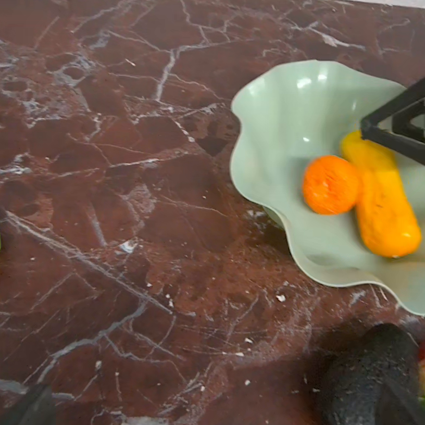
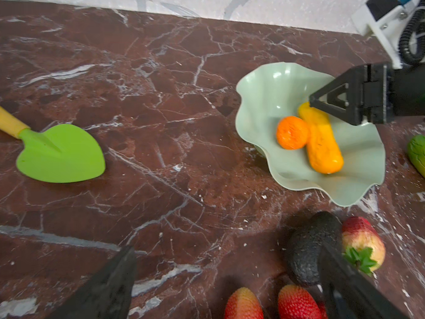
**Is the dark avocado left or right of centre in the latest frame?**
Right.

